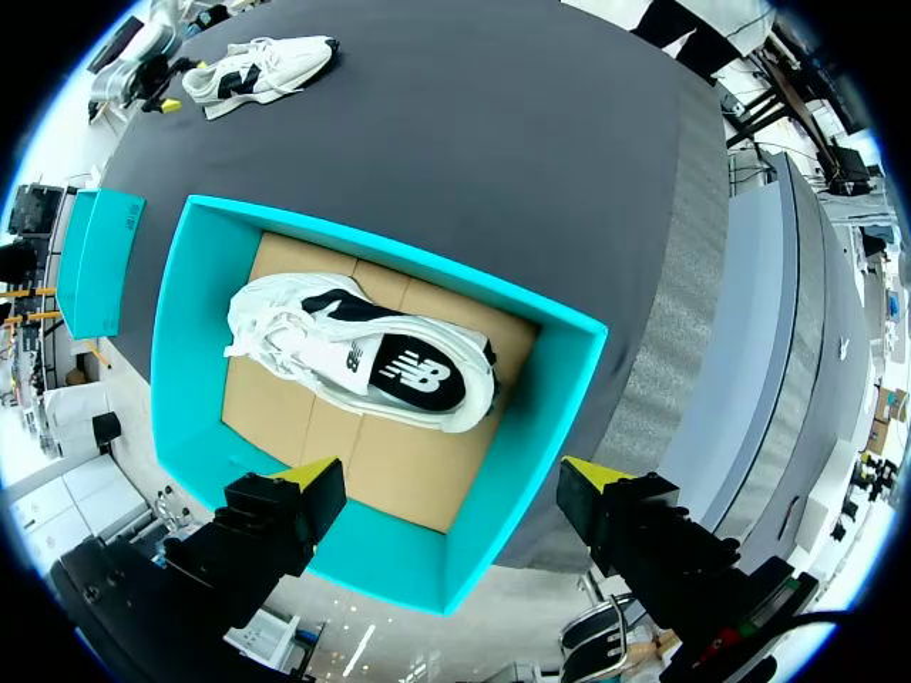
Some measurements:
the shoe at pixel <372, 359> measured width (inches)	3
